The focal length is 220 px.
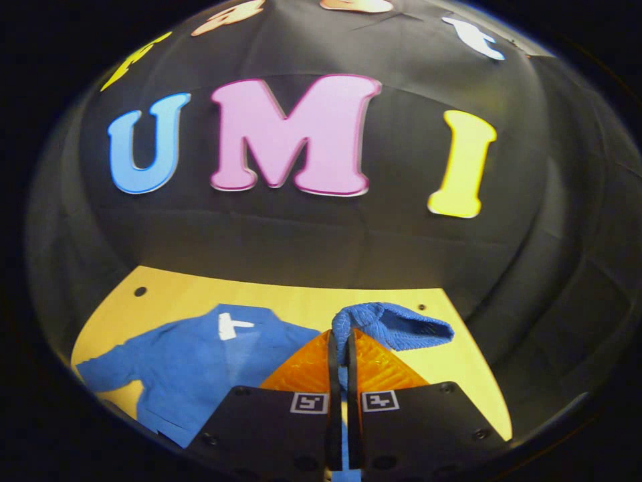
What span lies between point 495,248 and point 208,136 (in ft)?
2.89

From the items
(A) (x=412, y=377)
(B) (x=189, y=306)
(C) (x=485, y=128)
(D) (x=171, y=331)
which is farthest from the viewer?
(B) (x=189, y=306)

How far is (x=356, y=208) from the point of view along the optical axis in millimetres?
468

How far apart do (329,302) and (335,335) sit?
0.45 m

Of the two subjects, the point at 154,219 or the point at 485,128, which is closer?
the point at 485,128

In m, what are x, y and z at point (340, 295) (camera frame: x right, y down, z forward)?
(0.054, 0.174, 0.583)

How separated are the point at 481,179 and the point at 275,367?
0.68 metres

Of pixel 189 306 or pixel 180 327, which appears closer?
pixel 180 327

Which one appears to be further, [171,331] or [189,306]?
[189,306]

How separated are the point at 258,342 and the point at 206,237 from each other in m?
0.34

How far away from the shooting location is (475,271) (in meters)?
0.57

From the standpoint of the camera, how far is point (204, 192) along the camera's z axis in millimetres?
469

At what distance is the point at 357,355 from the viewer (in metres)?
0.10

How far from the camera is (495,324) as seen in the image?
0.56 meters

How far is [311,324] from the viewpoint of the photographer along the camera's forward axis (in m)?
0.48

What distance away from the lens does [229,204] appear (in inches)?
19.05

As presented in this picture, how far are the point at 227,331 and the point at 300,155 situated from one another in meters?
0.47

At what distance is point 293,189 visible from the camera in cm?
45.3

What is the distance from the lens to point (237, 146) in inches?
16.03

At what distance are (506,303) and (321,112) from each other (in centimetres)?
89.3

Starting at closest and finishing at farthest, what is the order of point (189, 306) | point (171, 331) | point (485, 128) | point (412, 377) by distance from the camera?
point (412, 377)
point (485, 128)
point (171, 331)
point (189, 306)

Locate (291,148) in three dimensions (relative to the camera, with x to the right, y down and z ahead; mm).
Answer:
(-63, -215, 404)

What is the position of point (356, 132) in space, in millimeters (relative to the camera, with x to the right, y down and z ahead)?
(67, -247, 378)
